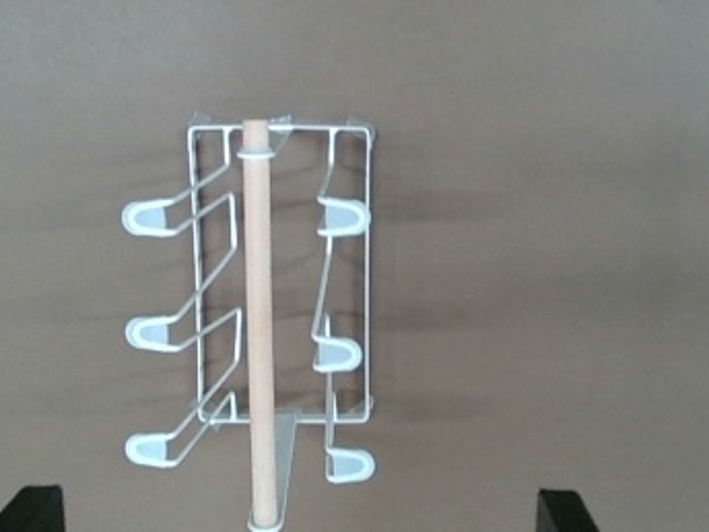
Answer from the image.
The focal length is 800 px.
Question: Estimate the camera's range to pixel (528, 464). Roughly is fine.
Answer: About 25 inches from the camera.

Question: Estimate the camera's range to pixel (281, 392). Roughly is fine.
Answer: About 25 inches from the camera.

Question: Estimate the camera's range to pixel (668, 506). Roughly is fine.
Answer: About 26 inches from the camera.

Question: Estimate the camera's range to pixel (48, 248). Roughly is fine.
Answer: About 24 inches from the camera.

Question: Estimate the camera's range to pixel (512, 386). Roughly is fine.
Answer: About 25 inches from the camera.

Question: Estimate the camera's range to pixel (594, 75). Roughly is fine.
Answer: About 23 inches from the camera.

